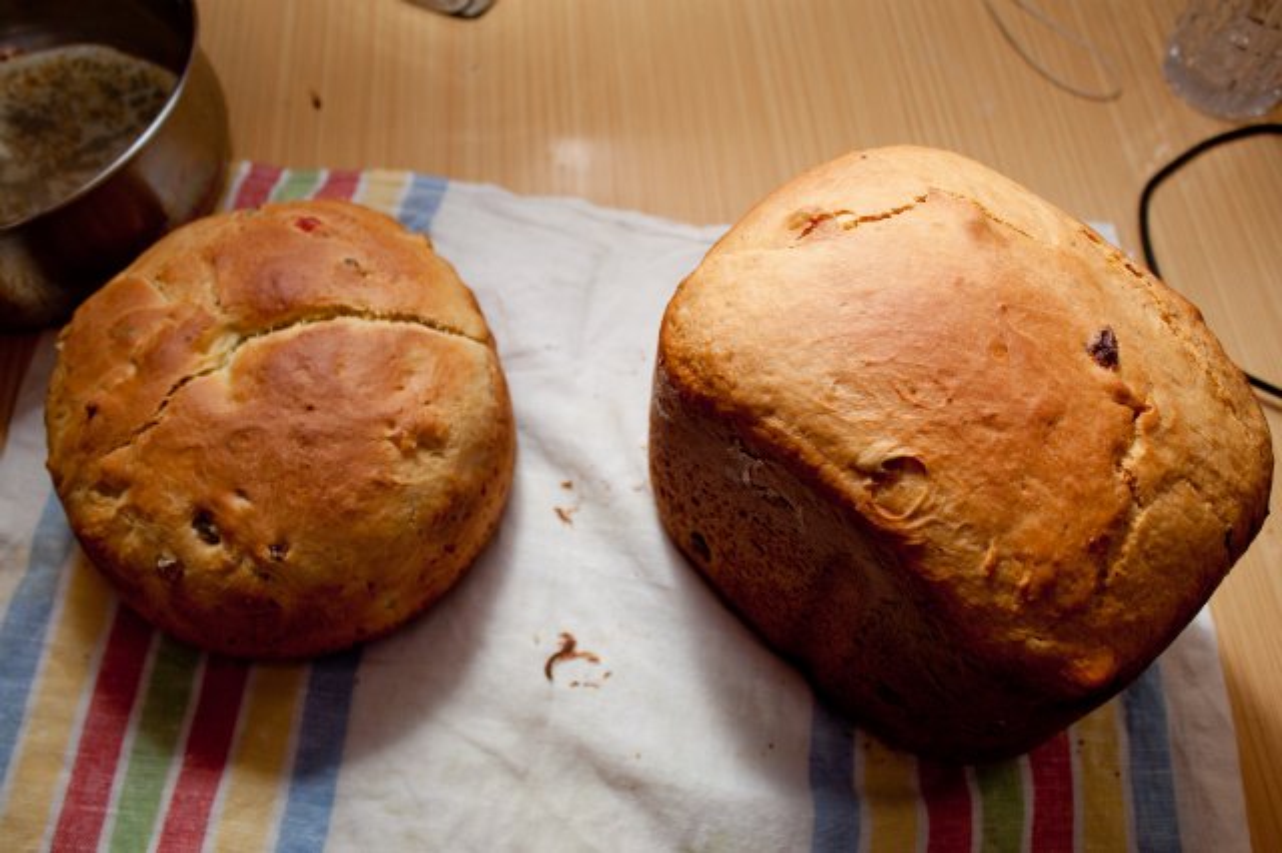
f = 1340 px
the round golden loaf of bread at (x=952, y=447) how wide approx. 15.6 cm
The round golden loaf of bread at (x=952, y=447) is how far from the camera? approx. 38.6 cm
